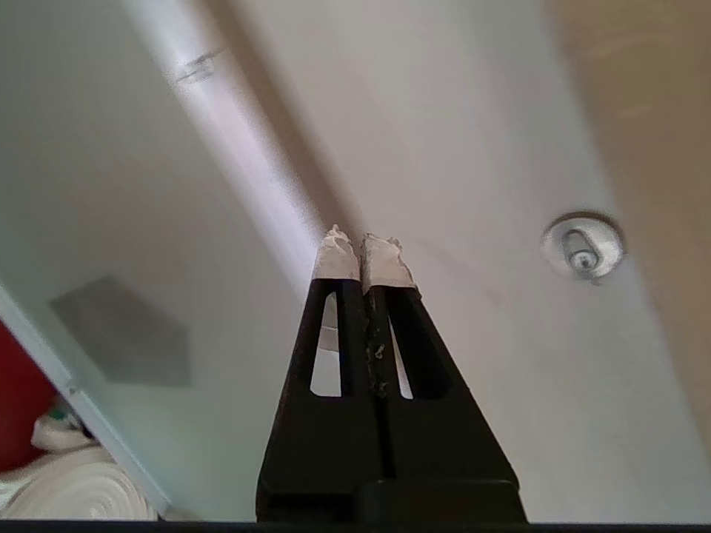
how far away is the surface at (87, 466) from the camera in this shot
Answer in inches.
About 26.8 inches.
What's the camera depth reading for the surface at (41, 290)? Answer in inches.
22.8 inches.
What's the z-distance of the surface at (5, 151) from the camera? Answer in inches.
Looks like 19.3 inches.
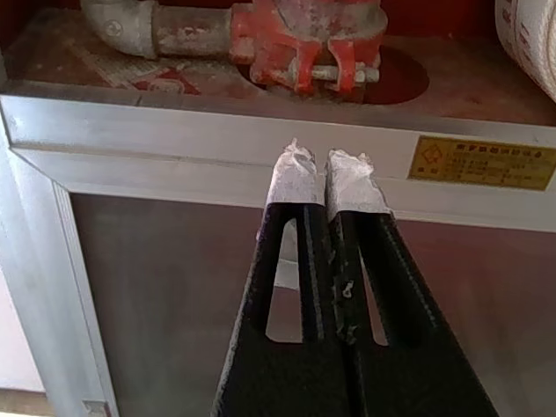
how far away is the surface at (142, 84) from the camera in this shot
Answer in inches.
About 15.9 inches.
What's the camera depth reading for the surface at (432, 30)? Answer in inches.
19.0 inches.
What's the z-distance of the surface at (61, 224) from the camera? Answer in inches.
Looks like 17.3 inches.
